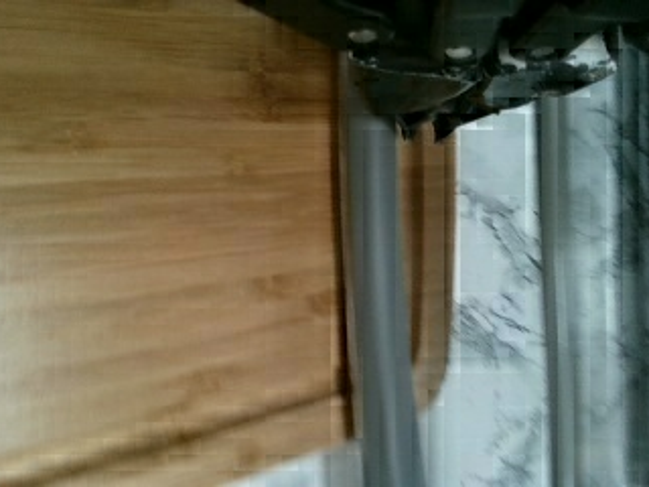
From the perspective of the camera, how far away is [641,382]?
30.8 cm

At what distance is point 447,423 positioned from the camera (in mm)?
244

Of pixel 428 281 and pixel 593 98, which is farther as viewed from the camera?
pixel 593 98

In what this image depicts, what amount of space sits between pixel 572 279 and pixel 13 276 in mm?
235

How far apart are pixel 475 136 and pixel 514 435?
0.13m

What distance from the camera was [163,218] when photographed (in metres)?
0.16

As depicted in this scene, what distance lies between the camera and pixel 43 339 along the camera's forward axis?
0.15m

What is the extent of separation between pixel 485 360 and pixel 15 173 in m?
0.19

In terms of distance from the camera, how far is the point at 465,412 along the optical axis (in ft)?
0.82

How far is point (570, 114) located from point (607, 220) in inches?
2.18

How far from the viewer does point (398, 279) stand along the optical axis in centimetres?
18.6

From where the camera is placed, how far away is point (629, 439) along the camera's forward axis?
12.15 inches

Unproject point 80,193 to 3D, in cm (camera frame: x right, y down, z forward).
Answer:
(-5.9, -1.2, 15.1)

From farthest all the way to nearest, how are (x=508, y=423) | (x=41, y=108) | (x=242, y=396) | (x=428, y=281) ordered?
1. (x=508, y=423)
2. (x=428, y=281)
3. (x=242, y=396)
4. (x=41, y=108)

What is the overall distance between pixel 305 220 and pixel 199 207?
0.111 feet

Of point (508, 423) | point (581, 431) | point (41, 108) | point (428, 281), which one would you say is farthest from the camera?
point (581, 431)

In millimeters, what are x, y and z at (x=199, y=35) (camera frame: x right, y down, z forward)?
(-34, -57, 170)

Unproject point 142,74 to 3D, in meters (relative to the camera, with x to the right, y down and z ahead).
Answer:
(-0.047, -0.044, 0.160)

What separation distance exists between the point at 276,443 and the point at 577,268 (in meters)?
0.18

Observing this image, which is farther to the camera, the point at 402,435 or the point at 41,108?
the point at 402,435

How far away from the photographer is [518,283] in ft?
0.88

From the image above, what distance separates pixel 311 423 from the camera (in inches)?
7.37

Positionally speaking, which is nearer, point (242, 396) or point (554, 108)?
point (242, 396)
